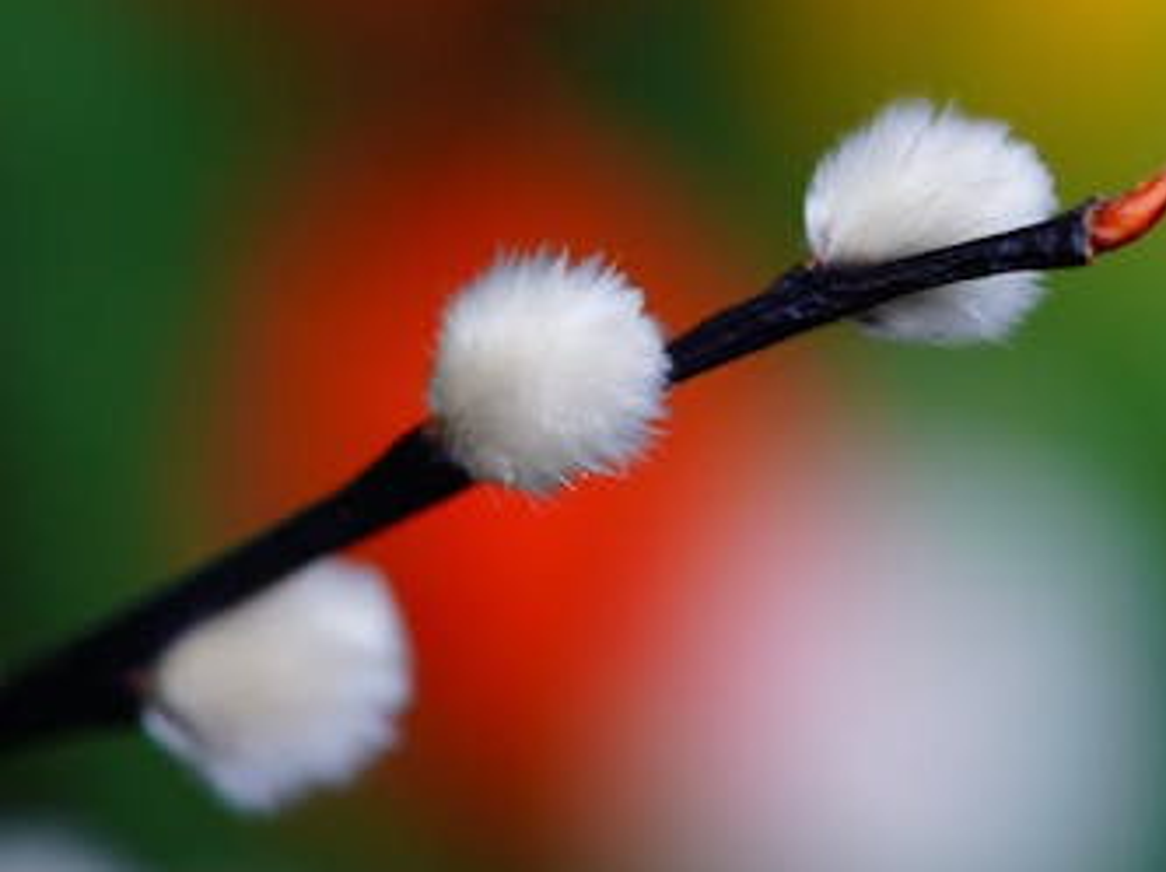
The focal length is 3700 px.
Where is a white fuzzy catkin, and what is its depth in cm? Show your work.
Pixel: (285, 688)
Edge pixels: (176, 754), (400, 618)
Size in pixels = √((400 - 176)² + (754 - 618)²) = 262 px
Physical size ≈ 1.5 cm
Depth = focal length · physical size / size in pixels = 3700 · 1.5 / 262 = 21.2 cm
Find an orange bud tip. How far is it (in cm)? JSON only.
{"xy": [1136, 208], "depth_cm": 19.0}
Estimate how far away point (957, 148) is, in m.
0.198
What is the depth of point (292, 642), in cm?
21.2
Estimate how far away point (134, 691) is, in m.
0.214
